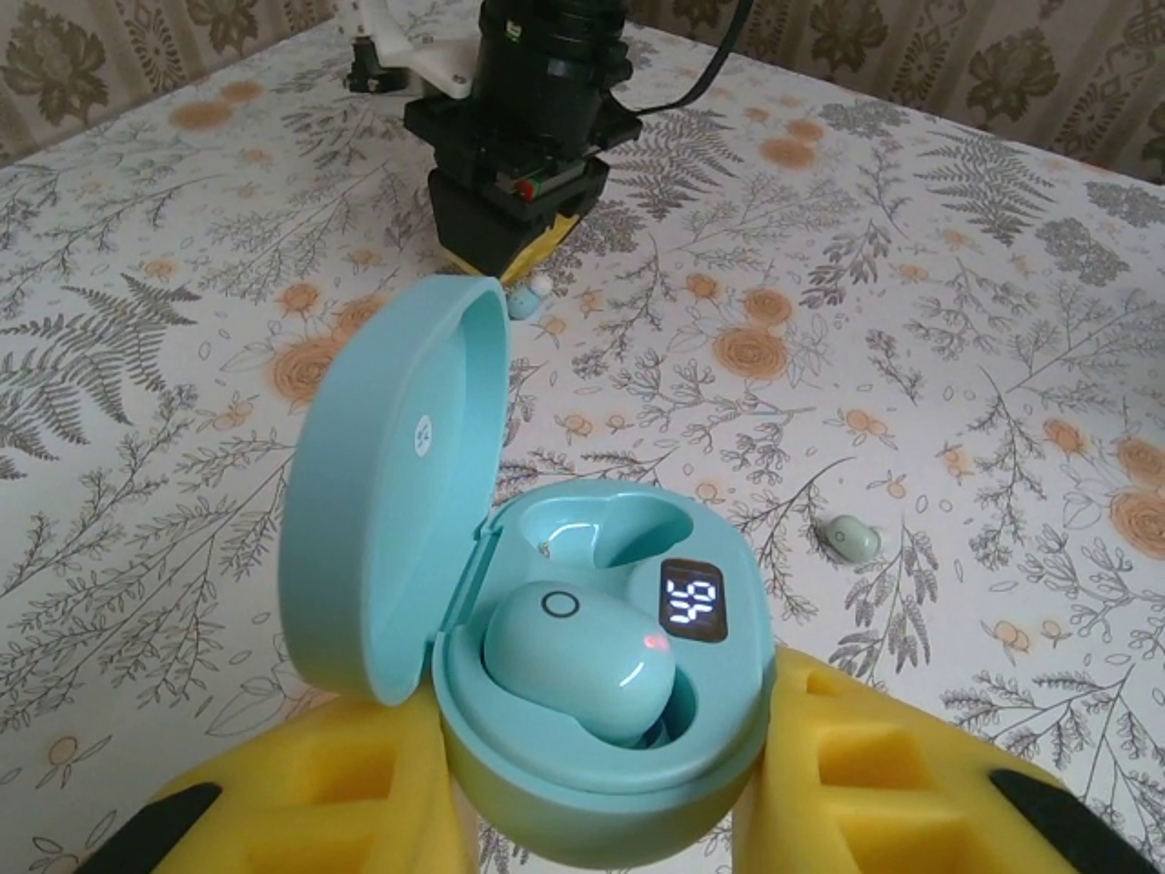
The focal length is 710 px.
[request] Locate the dark display in 3D relative to the camera. Output x, y, z in cm, where the axes are x right, y down, z forward.
[reply] 1.3, 2.1, 8.7
[request] position of the tiny teal earbud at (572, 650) wrt camera, x right, y down, z forward, units cm?
[reply] -0.2, 2.2, 7.2
